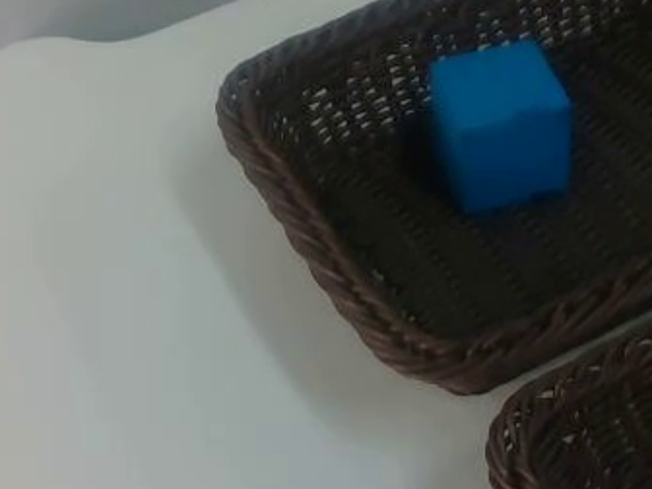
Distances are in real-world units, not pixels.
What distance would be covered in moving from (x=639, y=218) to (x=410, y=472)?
0.521 ft

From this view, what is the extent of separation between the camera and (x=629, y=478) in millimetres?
454

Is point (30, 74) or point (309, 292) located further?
point (30, 74)

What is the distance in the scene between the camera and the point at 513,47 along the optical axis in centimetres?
53.3

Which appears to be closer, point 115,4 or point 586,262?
point 586,262

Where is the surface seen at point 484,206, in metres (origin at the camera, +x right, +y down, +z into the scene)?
(0.071, -0.017, 0.536)

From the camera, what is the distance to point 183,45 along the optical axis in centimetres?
65.4

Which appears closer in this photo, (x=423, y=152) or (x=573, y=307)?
(x=573, y=307)

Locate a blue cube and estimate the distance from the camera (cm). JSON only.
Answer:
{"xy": [501, 125], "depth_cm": 50.6}

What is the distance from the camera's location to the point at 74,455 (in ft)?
1.642

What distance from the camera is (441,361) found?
0.431 metres

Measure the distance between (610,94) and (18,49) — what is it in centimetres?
31.1

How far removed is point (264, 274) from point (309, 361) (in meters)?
0.054

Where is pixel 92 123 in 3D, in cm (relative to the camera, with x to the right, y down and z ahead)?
(-11.7, -6.0, 62.3)

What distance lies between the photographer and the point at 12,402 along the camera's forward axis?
0.519 meters

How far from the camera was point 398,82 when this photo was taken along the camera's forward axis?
0.564 meters

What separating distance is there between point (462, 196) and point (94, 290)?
6.82 inches

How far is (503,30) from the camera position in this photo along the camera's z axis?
575mm
